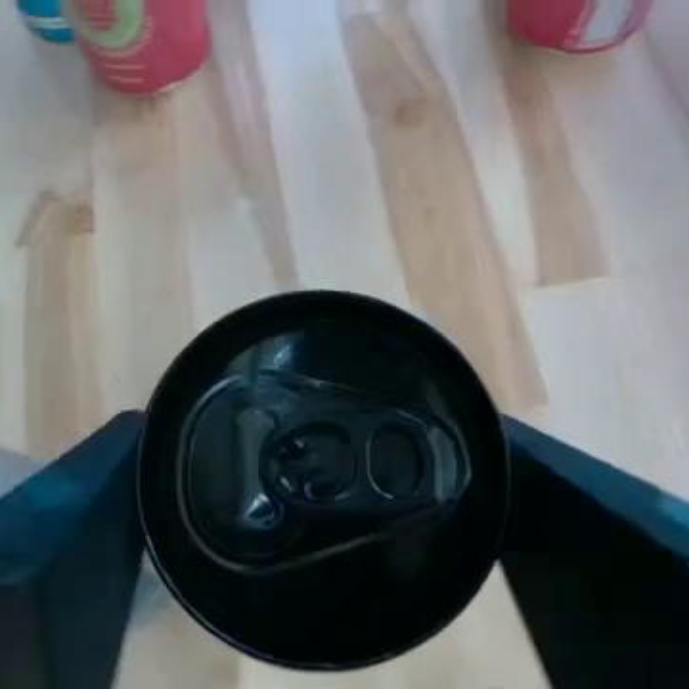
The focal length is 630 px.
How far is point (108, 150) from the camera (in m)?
0.31
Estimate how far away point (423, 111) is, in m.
0.30
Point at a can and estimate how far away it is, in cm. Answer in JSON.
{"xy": [144, 37], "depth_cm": 27.8}
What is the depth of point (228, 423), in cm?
9.9
